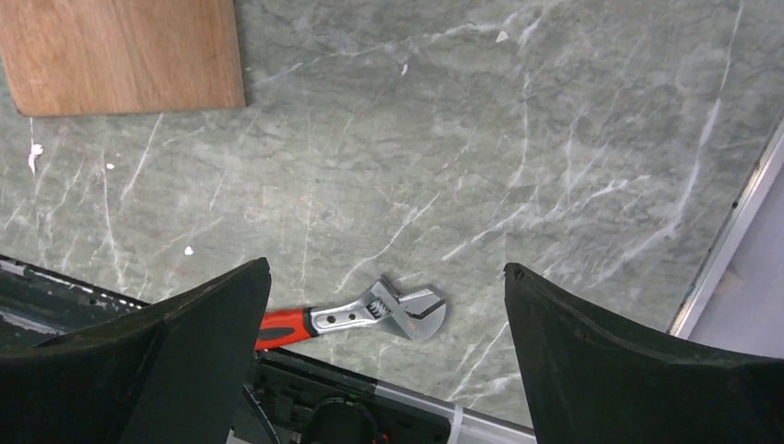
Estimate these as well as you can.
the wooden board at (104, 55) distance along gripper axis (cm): 23.6
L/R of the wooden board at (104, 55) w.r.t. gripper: left
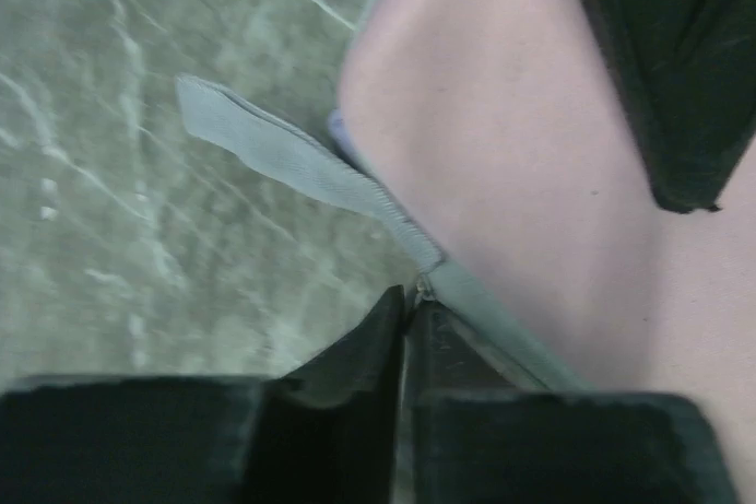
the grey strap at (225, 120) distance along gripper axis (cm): 5.3
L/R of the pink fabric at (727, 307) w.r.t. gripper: right
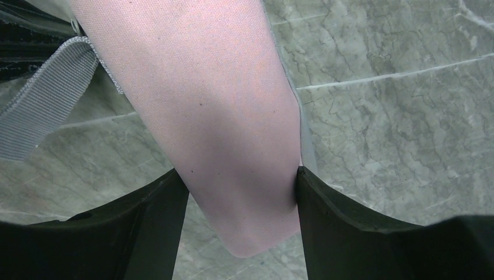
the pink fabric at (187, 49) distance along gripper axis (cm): 0.8
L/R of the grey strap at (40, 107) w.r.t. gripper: left
